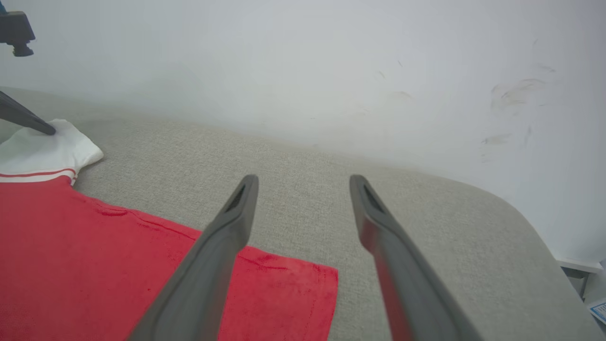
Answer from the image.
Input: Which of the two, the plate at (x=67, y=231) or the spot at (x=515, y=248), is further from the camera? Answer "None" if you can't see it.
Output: None
